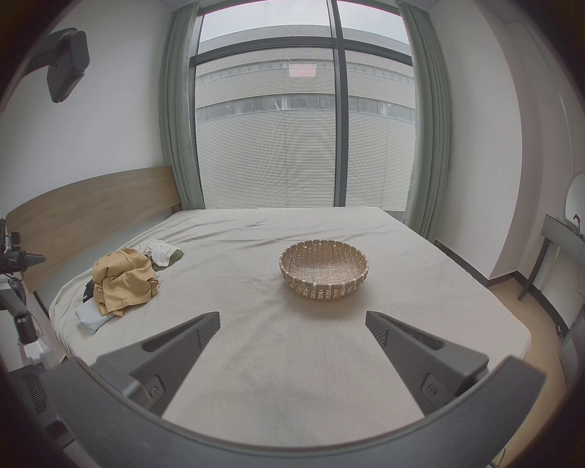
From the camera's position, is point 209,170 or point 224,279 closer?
point 224,279

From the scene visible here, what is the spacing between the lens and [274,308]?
0.40 meters

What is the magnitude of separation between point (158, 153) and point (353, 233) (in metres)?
1.84

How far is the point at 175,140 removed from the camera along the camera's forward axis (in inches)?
44.00

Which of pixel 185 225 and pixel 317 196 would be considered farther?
pixel 317 196

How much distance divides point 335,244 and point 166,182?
1.58 meters

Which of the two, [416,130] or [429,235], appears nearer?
[416,130]

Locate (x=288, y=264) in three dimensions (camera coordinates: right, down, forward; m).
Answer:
(-0.013, 0.103, 0.532)

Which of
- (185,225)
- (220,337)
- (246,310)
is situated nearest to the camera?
(220,337)

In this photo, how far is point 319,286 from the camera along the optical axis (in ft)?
1.20

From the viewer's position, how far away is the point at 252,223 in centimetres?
101.3

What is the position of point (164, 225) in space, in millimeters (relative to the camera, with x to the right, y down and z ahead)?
(-1004, -62, 1033)

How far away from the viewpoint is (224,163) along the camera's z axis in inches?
54.44

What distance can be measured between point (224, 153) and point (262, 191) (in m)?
0.53

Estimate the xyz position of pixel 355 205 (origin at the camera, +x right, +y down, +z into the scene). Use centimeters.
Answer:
(58.8, -26.8, 140.6)

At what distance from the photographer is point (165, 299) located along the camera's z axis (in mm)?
413

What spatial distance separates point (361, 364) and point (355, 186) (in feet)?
4.48

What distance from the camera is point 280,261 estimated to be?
1.555 ft

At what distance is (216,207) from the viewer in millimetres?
1539

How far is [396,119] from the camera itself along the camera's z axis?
106.1 cm

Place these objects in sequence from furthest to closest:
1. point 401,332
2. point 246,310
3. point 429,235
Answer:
point 429,235
point 246,310
point 401,332

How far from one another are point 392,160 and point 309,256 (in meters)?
1.29

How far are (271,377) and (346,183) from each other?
1.42 m
